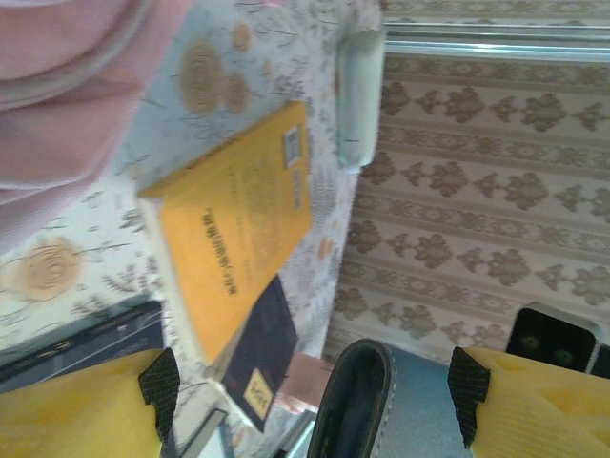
Depth estimate for the navy book at (262, 358), please. Measure in meters. Roughly is fine. Number only. 0.40
How far does pixel (415, 151) lie from the point of view of this shot? Measure in meters. Roughly is fine. Number only. 0.73
Judging by depth only, is pixel (172, 239) nearer to the viewer than pixel (220, 90)? (yes/no) yes
How far apart, point to point, are pixel (214, 72) and pixel (71, 278)? Measure in meters. Roughly is fine. Number only. 0.16
Please compute the straight-line distance between the navy book at (262, 358) and pixel (282, 113). Measure in meters. Roughly is fine. Number only. 0.26
